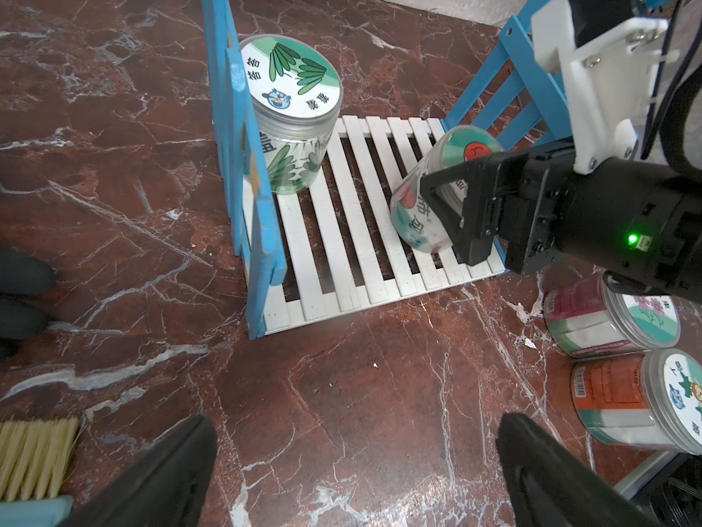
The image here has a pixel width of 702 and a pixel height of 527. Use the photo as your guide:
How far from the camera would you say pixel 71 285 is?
22.0cm

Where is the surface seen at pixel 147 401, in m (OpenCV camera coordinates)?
(-0.142, 0.091, 0.209)

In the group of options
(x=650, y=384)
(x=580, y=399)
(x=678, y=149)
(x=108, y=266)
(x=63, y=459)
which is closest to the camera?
(x=678, y=149)

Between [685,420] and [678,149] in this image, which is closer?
[678,149]

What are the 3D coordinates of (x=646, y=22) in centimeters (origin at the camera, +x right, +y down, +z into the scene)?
(13.7, -10.4, 13.4)

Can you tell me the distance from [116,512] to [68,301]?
221 millimetres

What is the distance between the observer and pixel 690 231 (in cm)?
12.8

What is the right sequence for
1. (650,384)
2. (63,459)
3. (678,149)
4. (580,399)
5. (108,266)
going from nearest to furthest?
(678,149) → (63,459) → (108,266) → (650,384) → (580,399)

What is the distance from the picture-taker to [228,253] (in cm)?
26.4

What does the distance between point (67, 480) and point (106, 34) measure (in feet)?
1.224

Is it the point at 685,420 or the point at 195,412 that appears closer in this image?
the point at 195,412

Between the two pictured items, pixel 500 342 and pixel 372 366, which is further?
pixel 500 342

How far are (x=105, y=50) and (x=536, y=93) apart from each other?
16.82 inches

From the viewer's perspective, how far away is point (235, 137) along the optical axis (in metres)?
0.149

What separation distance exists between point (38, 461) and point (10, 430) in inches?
0.93

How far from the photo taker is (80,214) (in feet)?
0.783

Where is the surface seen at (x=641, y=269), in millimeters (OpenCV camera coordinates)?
(144, 3, 144)

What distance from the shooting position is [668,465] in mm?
329

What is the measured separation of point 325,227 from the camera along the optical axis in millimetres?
283

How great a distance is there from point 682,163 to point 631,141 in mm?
43

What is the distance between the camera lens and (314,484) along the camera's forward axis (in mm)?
223

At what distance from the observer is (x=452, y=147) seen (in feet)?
0.787

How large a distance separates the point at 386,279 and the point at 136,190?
0.237 m
